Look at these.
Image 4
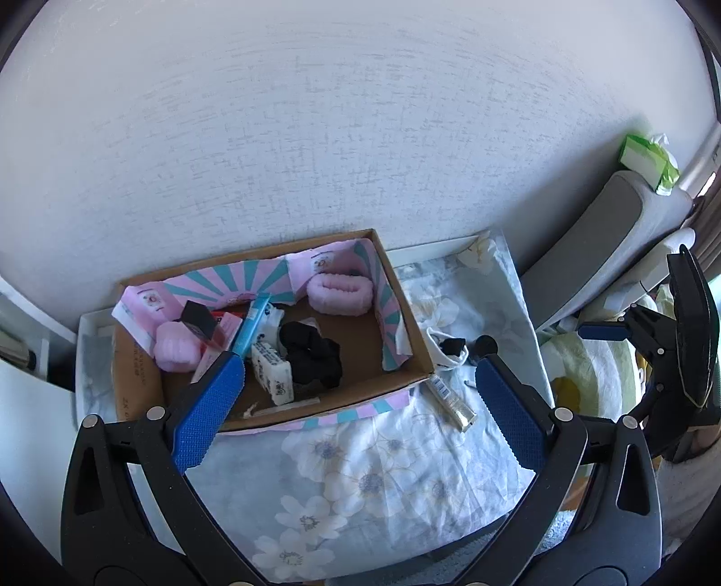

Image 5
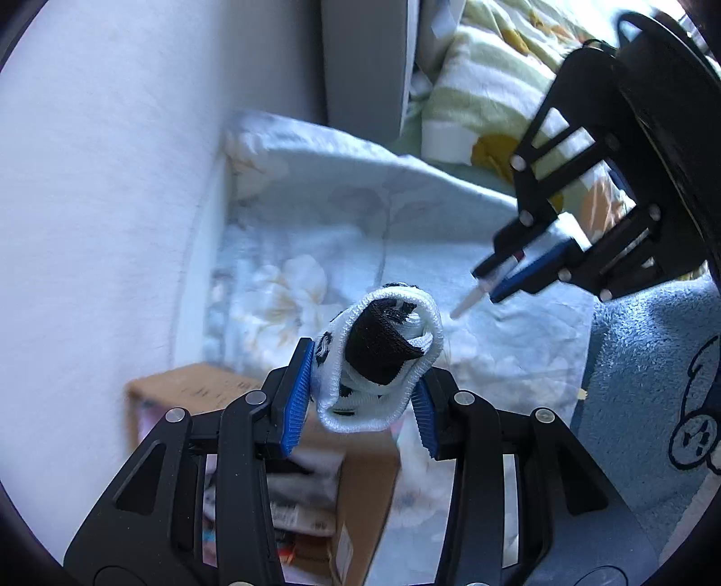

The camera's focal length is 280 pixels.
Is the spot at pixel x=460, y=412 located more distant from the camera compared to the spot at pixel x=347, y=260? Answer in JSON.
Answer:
{"answer": false}
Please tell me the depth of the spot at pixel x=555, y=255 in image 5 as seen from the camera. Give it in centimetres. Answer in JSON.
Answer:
{"answer_cm": 9.5}
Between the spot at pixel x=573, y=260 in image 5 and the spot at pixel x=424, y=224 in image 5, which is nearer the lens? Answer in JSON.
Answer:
{"answer": "spot at pixel x=573, y=260 in image 5"}
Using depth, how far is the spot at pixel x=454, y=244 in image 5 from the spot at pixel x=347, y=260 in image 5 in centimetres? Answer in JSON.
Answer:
{"answer_cm": 9.6}
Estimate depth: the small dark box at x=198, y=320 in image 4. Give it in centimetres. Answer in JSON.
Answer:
{"answer_cm": 21.4}
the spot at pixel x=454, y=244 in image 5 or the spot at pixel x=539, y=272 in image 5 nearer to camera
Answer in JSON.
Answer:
{"answer": "spot at pixel x=539, y=272 in image 5"}
